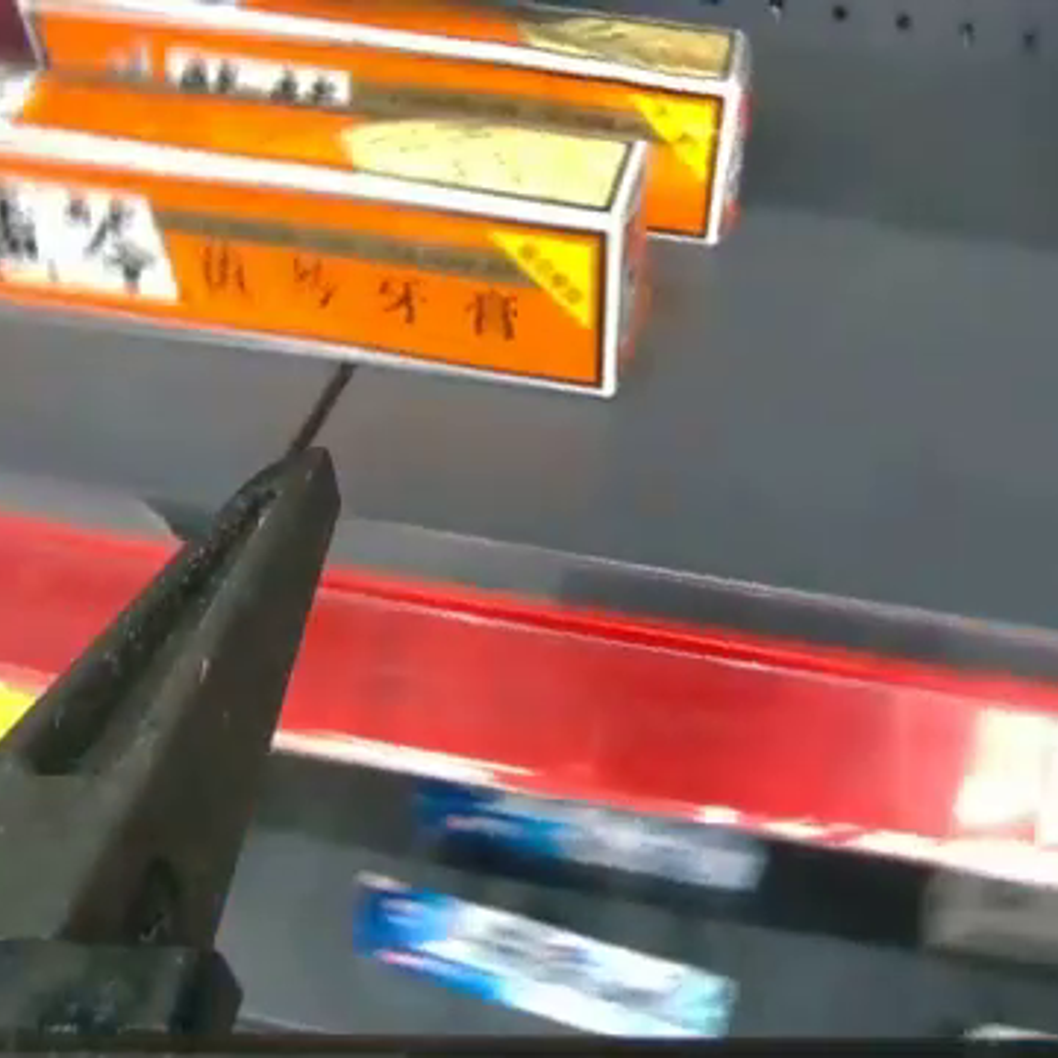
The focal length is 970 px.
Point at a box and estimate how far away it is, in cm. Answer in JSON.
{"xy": [586, 72], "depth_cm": 25.4}
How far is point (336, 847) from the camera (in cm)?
57.8
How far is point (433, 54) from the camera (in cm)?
25.8
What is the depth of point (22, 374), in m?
0.224
